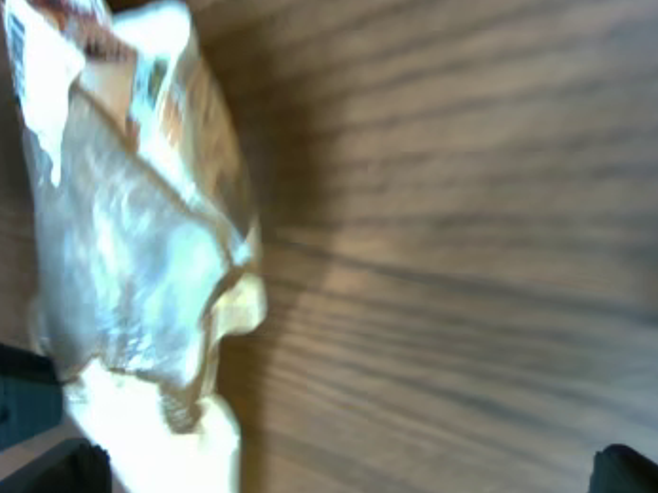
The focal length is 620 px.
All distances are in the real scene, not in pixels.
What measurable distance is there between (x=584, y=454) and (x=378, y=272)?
0.202 ft

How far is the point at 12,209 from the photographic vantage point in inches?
11.65

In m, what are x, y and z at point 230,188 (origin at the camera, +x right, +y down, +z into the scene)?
(-0.024, -0.014, 0.152)

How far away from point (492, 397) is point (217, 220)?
0.252 feet

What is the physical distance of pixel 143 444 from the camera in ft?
0.659

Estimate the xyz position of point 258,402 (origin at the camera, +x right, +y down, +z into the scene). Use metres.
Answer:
(-0.023, 0.052, 0.208)

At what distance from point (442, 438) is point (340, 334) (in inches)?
1.51

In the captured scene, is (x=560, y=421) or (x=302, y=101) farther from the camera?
(x=302, y=101)

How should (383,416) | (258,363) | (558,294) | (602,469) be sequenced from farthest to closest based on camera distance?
(258,363) → (383,416) → (558,294) → (602,469)

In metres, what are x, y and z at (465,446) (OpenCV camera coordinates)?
(0.034, 0.050, 0.151)

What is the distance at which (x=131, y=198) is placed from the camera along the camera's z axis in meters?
0.153

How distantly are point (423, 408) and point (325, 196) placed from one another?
0.196ft

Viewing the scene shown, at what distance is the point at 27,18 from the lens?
0.157 m

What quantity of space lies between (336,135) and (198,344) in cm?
6.8

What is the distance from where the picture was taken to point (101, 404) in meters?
0.200

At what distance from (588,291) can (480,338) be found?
0.095 feet

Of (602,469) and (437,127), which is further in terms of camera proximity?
(437,127)

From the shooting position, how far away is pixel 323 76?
142mm

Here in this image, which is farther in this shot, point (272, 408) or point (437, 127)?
point (272, 408)

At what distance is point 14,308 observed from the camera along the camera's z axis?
34.1 centimetres

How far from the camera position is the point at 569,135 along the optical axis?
108 mm

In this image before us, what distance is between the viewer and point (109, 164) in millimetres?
152

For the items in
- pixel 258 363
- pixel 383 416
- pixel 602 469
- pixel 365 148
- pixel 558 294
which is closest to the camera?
pixel 602 469
